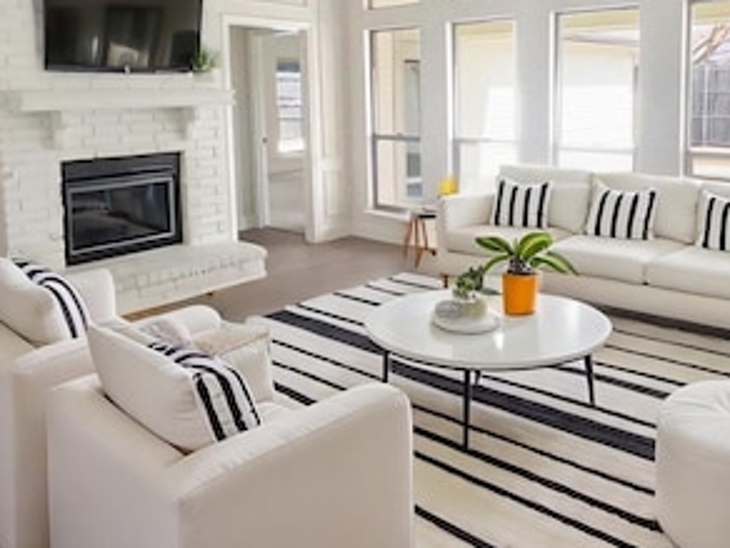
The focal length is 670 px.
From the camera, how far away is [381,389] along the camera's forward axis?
183 cm

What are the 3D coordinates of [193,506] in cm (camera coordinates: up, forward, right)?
(-43, 146, -32)

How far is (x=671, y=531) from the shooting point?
2.20m

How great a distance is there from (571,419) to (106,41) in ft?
13.0

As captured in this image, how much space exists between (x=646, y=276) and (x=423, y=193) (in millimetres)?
2745

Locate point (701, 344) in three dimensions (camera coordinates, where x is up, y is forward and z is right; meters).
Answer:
(-0.38, 3.66, 1.88)

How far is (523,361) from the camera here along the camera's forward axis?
2.73 meters

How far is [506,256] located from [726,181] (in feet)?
6.76

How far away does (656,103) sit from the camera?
4396 millimetres

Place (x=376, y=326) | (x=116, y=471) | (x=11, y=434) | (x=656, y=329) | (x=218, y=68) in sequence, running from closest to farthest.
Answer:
(x=116, y=471) < (x=11, y=434) < (x=376, y=326) < (x=656, y=329) < (x=218, y=68)

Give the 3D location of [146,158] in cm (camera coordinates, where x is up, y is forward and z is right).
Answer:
(92, 533, -164)

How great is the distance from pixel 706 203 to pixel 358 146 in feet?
11.5

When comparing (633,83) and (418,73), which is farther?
(418,73)

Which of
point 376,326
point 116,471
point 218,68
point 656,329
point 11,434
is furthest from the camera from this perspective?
point 218,68

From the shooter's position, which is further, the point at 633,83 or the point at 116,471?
the point at 633,83

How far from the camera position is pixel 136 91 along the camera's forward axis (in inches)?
198

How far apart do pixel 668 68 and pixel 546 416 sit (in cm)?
270

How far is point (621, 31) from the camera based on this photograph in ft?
15.1

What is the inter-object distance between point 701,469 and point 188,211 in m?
4.37

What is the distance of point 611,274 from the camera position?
401 cm

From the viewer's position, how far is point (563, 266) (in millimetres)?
3216

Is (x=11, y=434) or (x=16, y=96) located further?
(x=16, y=96)

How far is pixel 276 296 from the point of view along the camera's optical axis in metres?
5.00
